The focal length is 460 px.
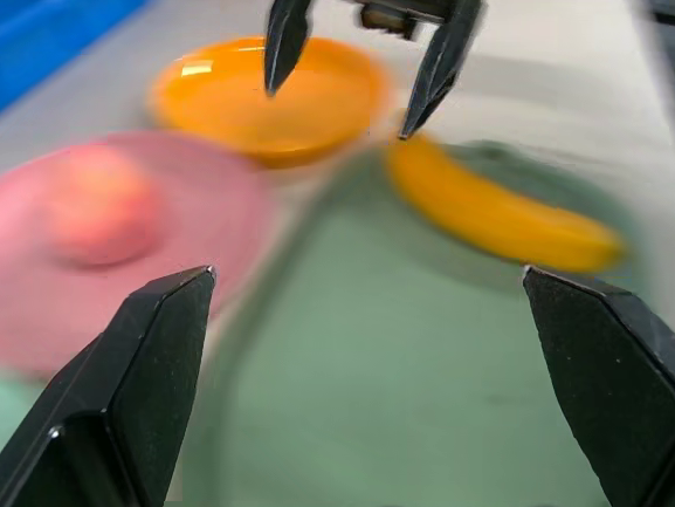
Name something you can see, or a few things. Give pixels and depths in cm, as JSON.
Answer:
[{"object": "banana", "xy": [496, 210], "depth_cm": 26.3}, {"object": "peach", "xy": [100, 217], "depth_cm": 27.8}]

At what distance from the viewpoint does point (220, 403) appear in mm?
212

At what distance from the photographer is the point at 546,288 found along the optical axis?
91 mm

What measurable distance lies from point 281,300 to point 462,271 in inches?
4.18

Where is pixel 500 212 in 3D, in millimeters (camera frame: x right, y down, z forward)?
(92, -23, 262)

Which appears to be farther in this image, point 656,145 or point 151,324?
point 656,145

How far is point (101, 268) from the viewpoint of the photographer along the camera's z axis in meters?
0.266

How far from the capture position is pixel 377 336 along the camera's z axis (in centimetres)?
23.8

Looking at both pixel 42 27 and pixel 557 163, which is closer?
pixel 557 163

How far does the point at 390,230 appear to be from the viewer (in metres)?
0.292

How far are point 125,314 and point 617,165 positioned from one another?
1.234 ft

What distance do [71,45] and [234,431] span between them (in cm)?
45.4

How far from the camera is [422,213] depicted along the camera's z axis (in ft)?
0.991

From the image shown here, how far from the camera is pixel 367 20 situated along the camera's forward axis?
10.40 inches

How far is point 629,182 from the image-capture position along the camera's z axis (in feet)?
1.095

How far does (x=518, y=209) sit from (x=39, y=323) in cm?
26.7

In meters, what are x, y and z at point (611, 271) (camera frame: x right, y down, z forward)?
(0.161, 0.010, 0.272)

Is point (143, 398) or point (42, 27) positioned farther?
point (42, 27)
